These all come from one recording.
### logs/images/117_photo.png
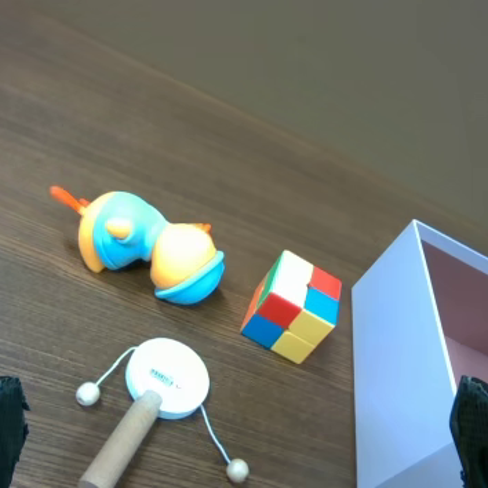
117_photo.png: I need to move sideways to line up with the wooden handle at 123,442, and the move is six centimetres left.
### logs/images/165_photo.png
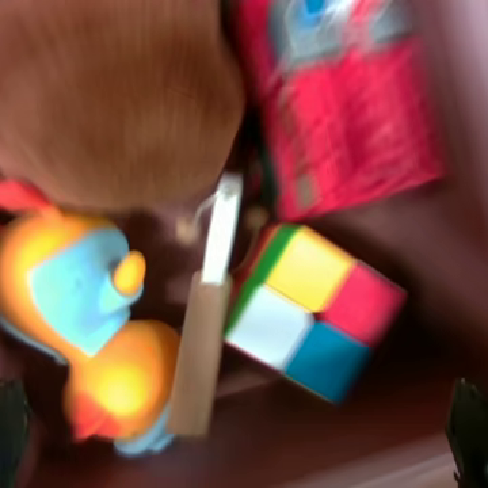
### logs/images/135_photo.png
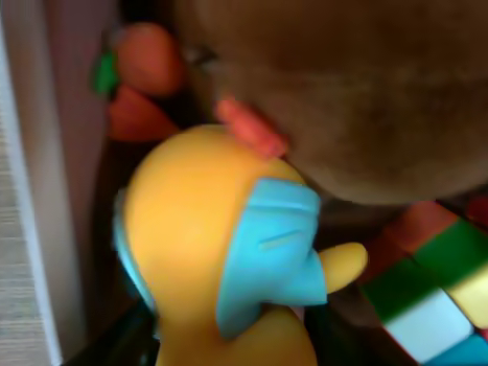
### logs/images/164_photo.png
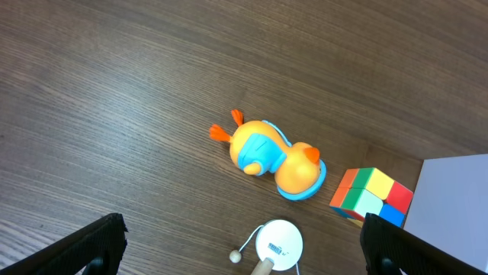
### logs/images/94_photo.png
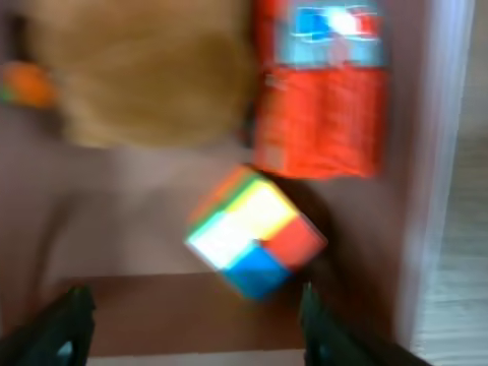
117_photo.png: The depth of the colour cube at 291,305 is twenty-nine centimetres.
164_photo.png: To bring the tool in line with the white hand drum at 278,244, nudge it right.
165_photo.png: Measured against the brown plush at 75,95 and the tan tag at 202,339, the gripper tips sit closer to the tan tag.
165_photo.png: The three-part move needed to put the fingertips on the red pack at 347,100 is three centimetres right, five centimetres up and seven centimetres forward.
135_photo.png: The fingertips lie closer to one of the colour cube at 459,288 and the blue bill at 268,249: the blue bill.
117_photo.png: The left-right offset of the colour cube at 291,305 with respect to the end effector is three centimetres right.
